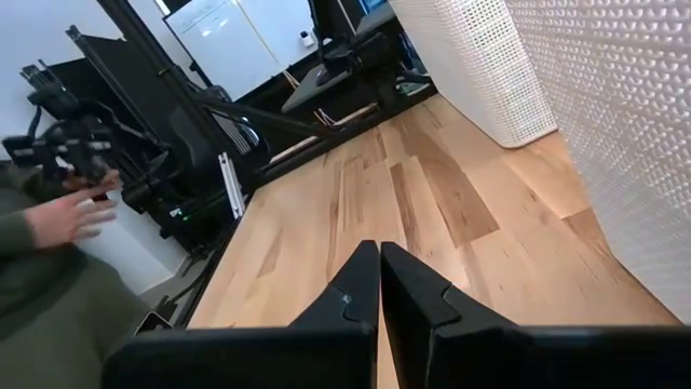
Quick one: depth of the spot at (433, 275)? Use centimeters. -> About 8.1 centimeters.
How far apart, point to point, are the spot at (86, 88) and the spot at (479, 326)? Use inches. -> ~110.5 inches
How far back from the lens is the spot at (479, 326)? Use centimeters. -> 5.9 centimeters or so.
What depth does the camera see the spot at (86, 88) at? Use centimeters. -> 219.3 centimeters from the camera.
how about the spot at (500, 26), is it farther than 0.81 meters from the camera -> nope
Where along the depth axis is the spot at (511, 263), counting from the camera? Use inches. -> 11.1 inches.
